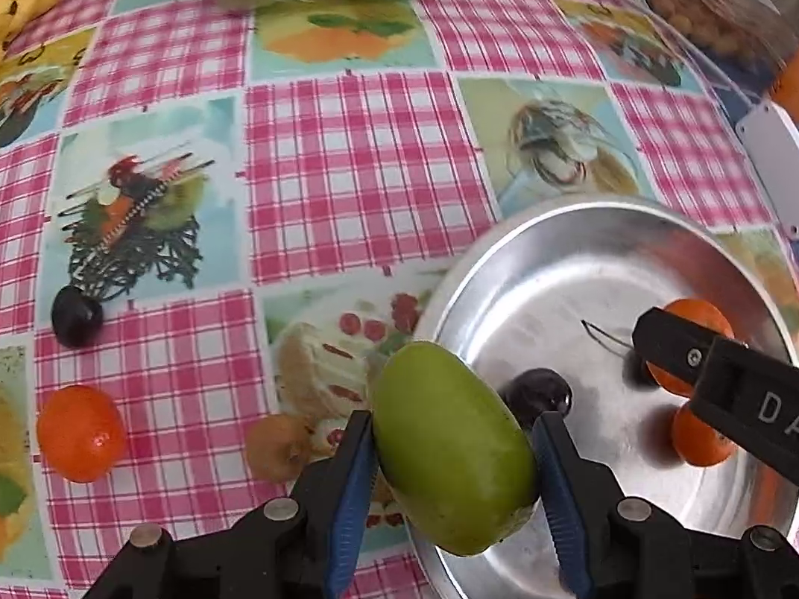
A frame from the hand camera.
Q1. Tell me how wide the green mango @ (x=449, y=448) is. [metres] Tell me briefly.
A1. For the green mango @ (x=449, y=448), the width is 0.033 metres.

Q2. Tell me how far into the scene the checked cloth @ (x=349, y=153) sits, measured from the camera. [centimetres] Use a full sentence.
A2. From the viewpoint of this photo, the checked cloth @ (x=349, y=153) is 22.4 centimetres away.

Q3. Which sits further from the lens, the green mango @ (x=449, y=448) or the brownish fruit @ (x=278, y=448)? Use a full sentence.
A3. Of the two, the brownish fruit @ (x=278, y=448) and the green mango @ (x=449, y=448), the farther is the brownish fruit.

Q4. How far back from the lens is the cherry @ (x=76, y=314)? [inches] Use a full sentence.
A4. The estimated depth of the cherry @ (x=76, y=314) from the camera is 5.8 inches.

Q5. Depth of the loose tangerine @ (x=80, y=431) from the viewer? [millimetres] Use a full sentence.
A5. Along the camera's viewing axis, the loose tangerine @ (x=80, y=431) is 125 millimetres out.

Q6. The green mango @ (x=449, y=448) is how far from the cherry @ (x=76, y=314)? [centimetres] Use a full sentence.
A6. The actual distance between the cherry @ (x=76, y=314) and the green mango @ (x=449, y=448) is close to 17.1 centimetres.

